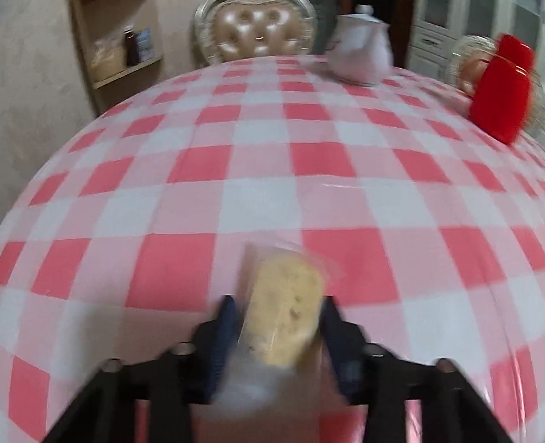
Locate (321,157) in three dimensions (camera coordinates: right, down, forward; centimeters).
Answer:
(4.8, -6.2, 23.3)

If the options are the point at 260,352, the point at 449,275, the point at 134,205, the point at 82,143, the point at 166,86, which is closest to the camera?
the point at 260,352

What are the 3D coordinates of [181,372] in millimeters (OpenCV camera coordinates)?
(-32, 51, 69)

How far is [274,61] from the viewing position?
0.551 m

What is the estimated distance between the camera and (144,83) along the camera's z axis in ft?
2.555

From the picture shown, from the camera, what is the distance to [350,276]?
14.5 cm

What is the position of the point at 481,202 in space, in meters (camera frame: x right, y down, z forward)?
(0.224, -0.025, 0.195)

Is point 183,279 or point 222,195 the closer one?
point 183,279

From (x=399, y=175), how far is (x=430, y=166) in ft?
0.189

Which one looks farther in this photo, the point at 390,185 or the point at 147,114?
the point at 147,114

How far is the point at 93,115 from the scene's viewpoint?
57.4 centimetres

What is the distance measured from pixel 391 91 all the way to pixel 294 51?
78.5 centimetres

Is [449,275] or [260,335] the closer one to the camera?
[260,335]

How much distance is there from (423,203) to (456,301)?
95mm

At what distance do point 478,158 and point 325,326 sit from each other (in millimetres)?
355

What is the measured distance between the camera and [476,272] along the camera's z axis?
0.460 feet

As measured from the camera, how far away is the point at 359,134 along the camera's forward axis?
26.8 cm

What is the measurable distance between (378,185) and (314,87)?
276 mm

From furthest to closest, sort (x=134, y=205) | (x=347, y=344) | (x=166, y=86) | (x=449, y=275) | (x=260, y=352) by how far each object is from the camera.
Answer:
(x=166, y=86) → (x=134, y=205) → (x=449, y=275) → (x=260, y=352) → (x=347, y=344)

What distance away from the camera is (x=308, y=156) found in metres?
0.233

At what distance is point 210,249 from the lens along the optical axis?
0.161 m

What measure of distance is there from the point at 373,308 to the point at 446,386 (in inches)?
3.05

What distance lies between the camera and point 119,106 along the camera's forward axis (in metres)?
0.394
